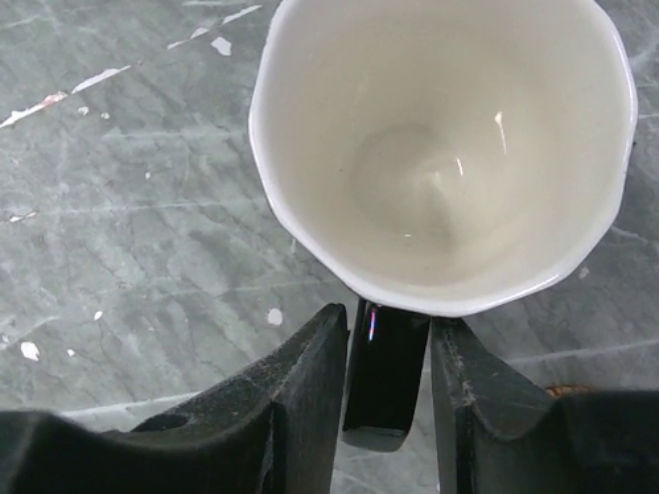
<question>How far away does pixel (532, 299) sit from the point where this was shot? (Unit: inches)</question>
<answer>Somewhere near 9.2 inches.</answer>
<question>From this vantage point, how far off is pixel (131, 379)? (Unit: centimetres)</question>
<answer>Depth: 23.8 centimetres.</answer>
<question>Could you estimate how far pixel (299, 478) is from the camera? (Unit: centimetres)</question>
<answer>9.1 centimetres.</answer>
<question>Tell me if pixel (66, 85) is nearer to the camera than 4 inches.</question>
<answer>No.</answer>
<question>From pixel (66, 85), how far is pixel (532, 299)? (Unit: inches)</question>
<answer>About 8.2 inches, straight-line.</answer>
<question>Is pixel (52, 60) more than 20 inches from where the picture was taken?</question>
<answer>No.</answer>
